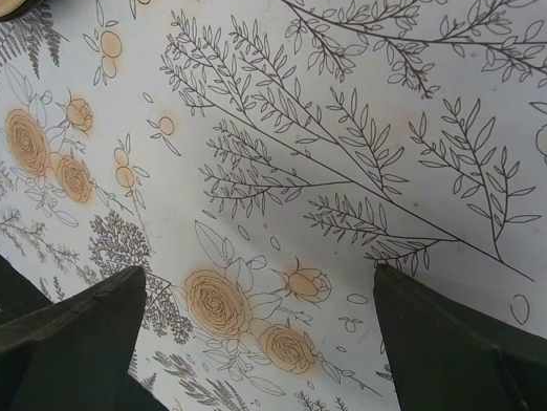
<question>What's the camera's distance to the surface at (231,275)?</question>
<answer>Roughly 0.190 metres.</answer>
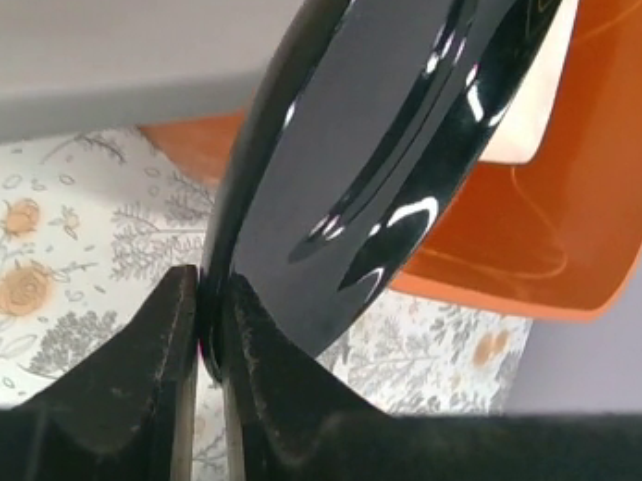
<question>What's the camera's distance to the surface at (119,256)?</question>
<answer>Roughly 0.402 metres.</answer>
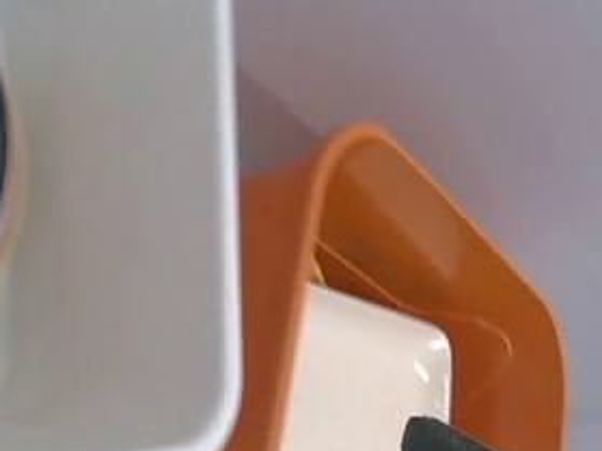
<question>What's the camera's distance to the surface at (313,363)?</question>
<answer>Roughly 0.576 metres.</answer>
